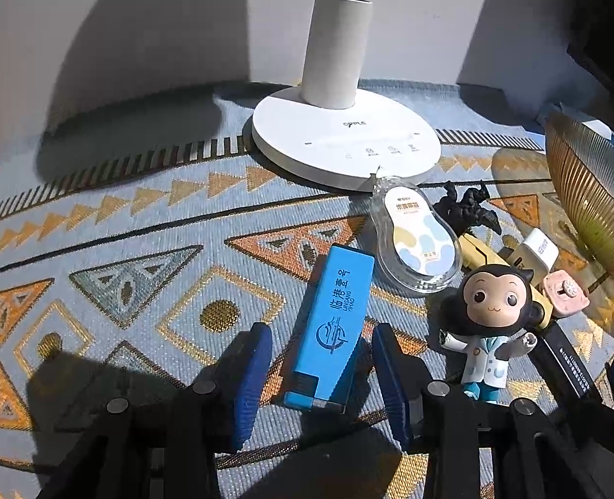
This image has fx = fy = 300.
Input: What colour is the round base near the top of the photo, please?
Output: The round base is white.
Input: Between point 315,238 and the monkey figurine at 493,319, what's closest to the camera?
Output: the monkey figurine at 493,319
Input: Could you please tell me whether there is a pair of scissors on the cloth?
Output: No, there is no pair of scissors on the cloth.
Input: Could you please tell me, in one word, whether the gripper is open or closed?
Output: Open
